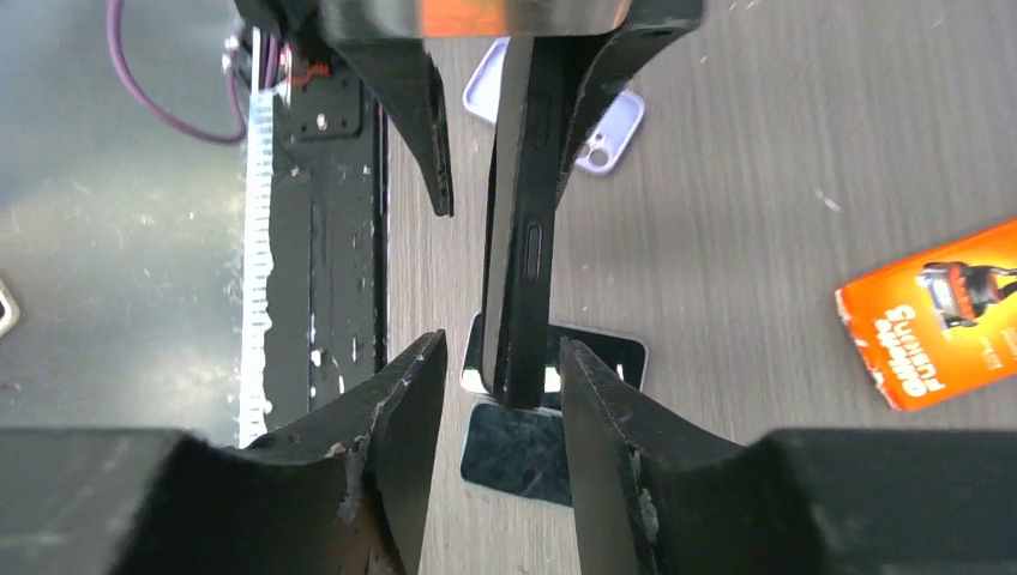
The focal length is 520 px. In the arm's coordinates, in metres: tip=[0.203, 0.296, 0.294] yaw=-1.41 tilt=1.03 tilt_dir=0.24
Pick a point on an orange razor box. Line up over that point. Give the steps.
Orange razor box: at (926, 310)
Going straight down, the gripper lands at: (505, 348)
Gap right in the picture ≈ 0.279 m
Gap up in the picture ≈ 0.036 m
Picture right, in the arm's axes = (cos(yaw), sin(yaw)) = (cos(-1.41), sin(-1.41)) = (0.160, -0.987)
Picture up, in the arm's axes = (-sin(yaw), cos(yaw)) = (0.987, 0.160)
Move = gap right × picture right + gap up × picture up = 0.279 × (0.160, -0.987) + 0.036 × (0.987, 0.160) = (0.080, -0.270) m
Target = tip + move = (0.203, 0.296) + (0.080, -0.270) = (0.283, 0.026) m
Length of the move = √(0.080² + (-0.270)²) = 0.282 m
Lined up already (within 0.02 m)? 0.282 ≥ 0.02, so no
